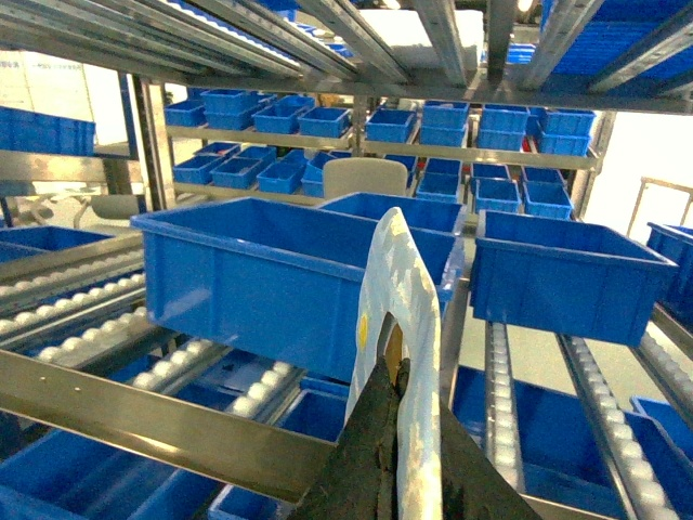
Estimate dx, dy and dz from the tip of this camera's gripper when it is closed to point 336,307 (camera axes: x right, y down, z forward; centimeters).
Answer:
(-3.0, 2.8, 46.5)

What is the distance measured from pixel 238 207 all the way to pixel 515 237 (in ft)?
2.628

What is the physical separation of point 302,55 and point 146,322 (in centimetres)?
63.2

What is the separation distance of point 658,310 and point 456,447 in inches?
45.09

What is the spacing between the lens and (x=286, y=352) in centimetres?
62.3

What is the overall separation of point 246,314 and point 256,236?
1.222 feet

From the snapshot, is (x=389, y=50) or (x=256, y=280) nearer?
(x=256, y=280)

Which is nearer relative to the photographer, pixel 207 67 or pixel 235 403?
pixel 235 403

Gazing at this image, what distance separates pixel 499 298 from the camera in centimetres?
90.4

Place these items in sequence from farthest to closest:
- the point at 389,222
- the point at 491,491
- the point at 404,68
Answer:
the point at 404,68
the point at 389,222
the point at 491,491

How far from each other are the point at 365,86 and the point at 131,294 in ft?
2.563

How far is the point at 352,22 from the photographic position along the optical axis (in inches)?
25.64

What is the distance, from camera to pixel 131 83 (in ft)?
3.714

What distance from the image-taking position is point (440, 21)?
1.904 ft

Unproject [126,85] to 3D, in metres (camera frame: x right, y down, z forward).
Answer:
(-0.682, -0.553, 1.292)

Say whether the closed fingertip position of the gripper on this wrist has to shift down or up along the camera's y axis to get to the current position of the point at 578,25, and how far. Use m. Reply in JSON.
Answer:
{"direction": "up", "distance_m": 0.323}

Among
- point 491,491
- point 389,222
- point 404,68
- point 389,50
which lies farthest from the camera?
point 404,68

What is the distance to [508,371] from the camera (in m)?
0.713

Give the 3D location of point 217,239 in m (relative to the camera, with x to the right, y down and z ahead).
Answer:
(-0.184, -0.038, 0.587)

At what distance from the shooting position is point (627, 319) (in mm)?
836

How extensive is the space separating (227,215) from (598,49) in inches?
29.28

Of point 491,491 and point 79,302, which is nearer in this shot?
point 491,491

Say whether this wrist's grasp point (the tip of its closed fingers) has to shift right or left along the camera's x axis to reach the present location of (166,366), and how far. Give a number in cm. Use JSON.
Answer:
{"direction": "left", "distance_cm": 27.2}

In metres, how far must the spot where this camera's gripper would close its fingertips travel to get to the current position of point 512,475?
0.465

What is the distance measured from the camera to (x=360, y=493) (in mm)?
61

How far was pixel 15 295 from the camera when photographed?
803mm

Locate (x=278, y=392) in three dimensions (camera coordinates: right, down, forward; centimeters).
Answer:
(-10.5, 17.8, 61.3)
